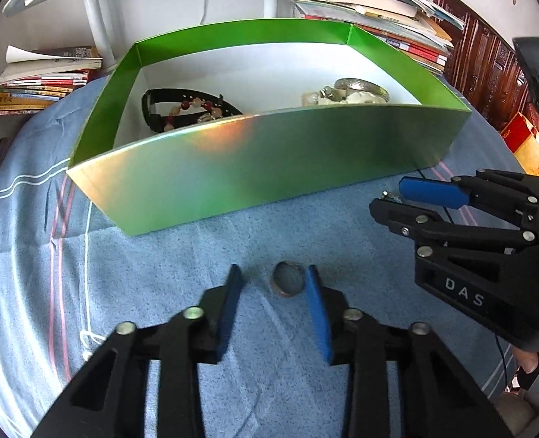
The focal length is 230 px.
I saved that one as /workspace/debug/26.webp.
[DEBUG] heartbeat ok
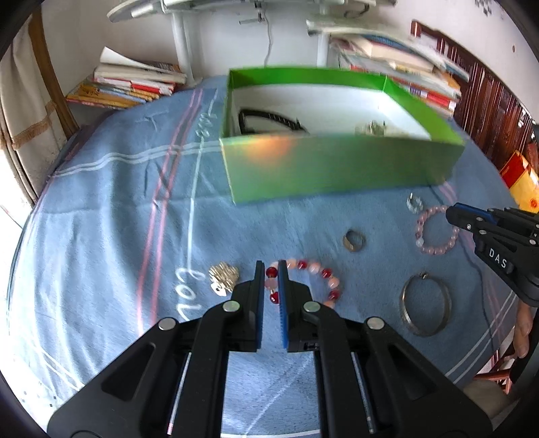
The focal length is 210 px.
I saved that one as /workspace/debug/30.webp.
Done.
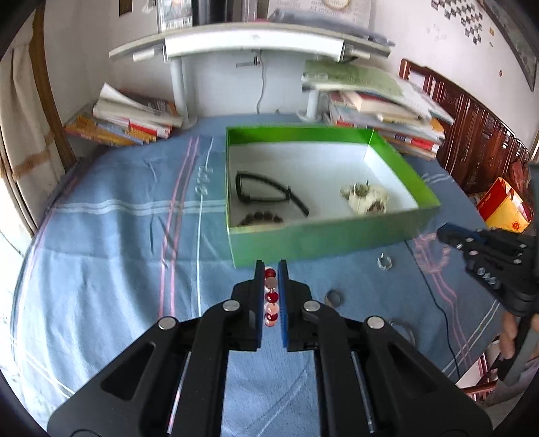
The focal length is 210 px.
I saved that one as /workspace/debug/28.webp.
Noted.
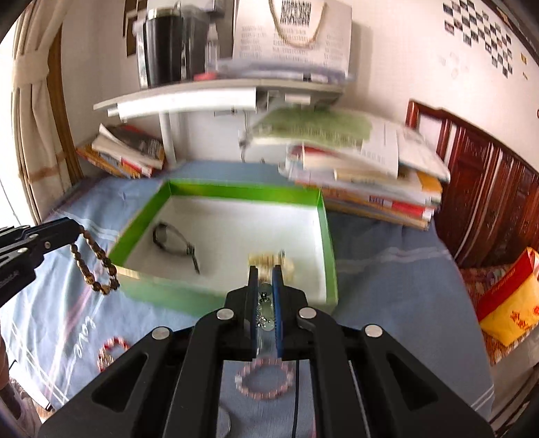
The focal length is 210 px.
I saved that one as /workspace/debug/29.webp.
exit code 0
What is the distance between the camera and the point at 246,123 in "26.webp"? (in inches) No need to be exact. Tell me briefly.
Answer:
Roughly 4 in.
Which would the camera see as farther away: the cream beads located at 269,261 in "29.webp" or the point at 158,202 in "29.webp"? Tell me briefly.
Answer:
Looks like the point at 158,202 in "29.webp".
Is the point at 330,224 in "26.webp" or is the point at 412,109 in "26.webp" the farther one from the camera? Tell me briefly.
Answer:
The point at 330,224 in "26.webp" is further.
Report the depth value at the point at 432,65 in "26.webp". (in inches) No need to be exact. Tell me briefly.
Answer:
I'd say 11 in.
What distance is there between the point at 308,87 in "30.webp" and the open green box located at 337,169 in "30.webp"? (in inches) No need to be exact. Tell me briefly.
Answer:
Just about 8 in.
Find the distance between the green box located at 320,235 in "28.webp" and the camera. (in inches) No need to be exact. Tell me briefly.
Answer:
Roughly 8 in.
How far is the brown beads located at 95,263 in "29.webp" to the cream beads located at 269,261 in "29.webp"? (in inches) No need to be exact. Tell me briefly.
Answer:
They're about 12 in apart.
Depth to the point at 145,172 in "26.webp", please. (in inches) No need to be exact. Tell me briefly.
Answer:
About 4 in.
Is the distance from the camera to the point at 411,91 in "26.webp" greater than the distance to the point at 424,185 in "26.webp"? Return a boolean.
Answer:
true
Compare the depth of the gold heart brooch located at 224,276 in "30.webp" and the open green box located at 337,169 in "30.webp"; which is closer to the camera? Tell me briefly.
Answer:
the gold heart brooch
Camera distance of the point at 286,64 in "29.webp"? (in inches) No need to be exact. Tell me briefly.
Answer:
The depth is 10 in.
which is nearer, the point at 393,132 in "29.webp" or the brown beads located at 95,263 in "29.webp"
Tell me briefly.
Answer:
Pretty sure it's the brown beads located at 95,263 in "29.webp".
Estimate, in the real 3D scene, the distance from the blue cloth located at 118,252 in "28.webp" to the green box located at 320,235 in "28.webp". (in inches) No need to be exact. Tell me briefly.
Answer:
I get 10 in.
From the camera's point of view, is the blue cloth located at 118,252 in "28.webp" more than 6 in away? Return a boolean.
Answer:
true
